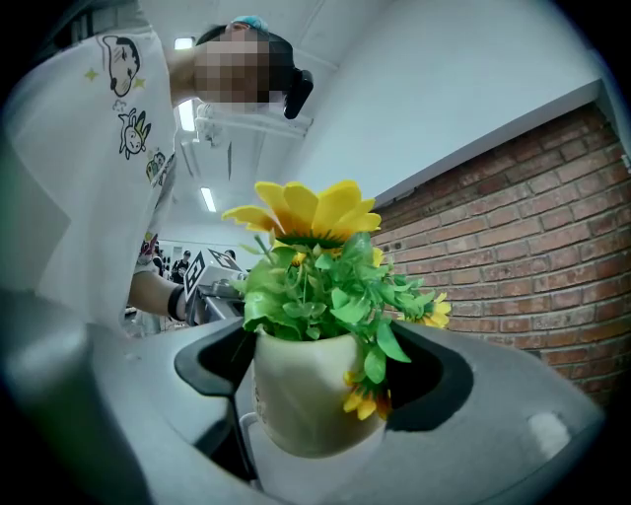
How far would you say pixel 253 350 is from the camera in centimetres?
9.4

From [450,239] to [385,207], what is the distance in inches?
14.52

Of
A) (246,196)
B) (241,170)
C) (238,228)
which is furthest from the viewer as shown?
(238,228)

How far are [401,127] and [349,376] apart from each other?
2.653ft

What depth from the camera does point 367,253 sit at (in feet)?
0.32

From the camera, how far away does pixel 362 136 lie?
2.324 ft

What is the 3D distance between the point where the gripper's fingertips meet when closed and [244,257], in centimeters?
443.4

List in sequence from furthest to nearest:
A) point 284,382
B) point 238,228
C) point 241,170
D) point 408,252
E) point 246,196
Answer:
point 238,228, point 246,196, point 241,170, point 408,252, point 284,382

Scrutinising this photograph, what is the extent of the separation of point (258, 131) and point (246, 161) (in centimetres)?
67.6

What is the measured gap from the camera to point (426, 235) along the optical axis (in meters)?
0.54

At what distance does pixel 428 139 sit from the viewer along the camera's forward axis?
39.6 centimetres

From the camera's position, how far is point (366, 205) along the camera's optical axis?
9.2 cm

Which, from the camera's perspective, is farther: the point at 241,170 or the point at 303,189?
the point at 241,170

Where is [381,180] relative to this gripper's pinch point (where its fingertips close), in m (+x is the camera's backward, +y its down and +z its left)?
(-0.503, -0.362, -0.300)

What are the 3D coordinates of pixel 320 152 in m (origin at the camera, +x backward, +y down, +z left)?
(-1.143, -0.817, -0.040)

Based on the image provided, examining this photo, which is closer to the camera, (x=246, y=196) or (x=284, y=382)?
(x=284, y=382)

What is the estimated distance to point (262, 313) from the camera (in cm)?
8.5

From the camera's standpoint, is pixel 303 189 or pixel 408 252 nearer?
pixel 303 189

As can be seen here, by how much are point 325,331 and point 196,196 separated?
4.68 m

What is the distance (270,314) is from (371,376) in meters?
0.07

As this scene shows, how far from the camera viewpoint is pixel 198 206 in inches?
143.41

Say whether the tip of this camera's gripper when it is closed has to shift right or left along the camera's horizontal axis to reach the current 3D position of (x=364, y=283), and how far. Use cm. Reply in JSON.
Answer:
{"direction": "right", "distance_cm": 3.9}

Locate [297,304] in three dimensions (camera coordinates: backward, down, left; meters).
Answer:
(-0.089, 0.035, 0.012)

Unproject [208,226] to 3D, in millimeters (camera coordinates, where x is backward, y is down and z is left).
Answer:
(-3757, -634, 3123)

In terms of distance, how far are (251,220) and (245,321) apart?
6.6cm

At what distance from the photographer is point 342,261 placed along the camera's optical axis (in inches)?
3.80

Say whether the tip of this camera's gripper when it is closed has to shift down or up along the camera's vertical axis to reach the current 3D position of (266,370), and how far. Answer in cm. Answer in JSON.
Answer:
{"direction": "down", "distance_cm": 3.0}
